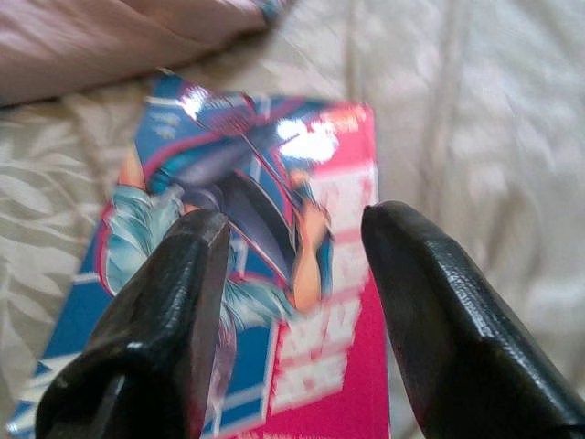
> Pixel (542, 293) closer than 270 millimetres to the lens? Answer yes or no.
Yes
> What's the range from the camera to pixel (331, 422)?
~147 millimetres
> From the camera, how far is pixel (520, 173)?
~218 millimetres
